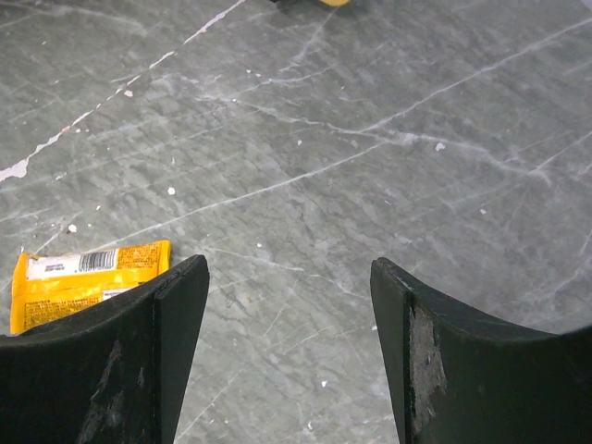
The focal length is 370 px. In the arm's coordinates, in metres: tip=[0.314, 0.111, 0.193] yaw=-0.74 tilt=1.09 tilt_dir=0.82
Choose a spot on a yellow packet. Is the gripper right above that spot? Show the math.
Yellow packet: at (52, 287)
Spot straight below the gripper: (291, 280)
Gap right in the picture ≈ -0.199 m
Gap up in the picture ≈ -0.009 m
Picture right, in the arm's axes = (cos(yaw), sin(yaw)) = (cos(-0.74), sin(-0.74)) = (0.738, -0.674)
Picture up, in the arm's axes = (-sin(yaw), cos(yaw)) = (0.674, 0.738)
Move = gap right · picture right + gap up · picture up = -0.199 · (0.738, -0.674) + (-0.009) · (0.674, 0.738) = (-0.153, 0.127) m
New position = tip + move = (0.314, 0.111) + (-0.153, 0.127) = (0.161, 0.238) m
Distance to move = √((-0.153)² + 0.127²) = 0.199 m
Lined up (within 0.02 m)? 0.199 ≥ 0.02, so no
